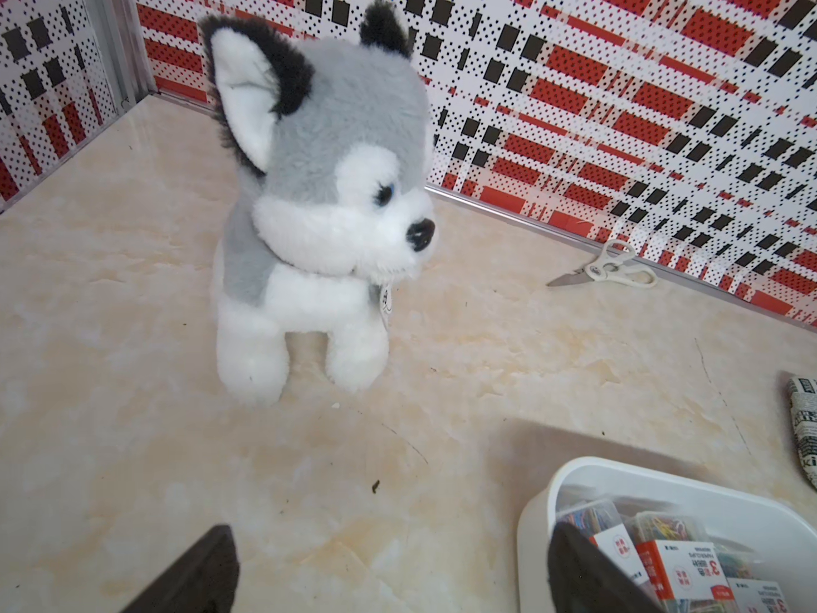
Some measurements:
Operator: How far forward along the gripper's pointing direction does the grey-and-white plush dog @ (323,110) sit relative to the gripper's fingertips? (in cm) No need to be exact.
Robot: 12 cm
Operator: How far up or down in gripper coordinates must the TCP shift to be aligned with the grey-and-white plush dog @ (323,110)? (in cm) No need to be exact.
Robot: up by 9 cm
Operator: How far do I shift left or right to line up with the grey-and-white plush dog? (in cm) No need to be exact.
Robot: left by 3 cm
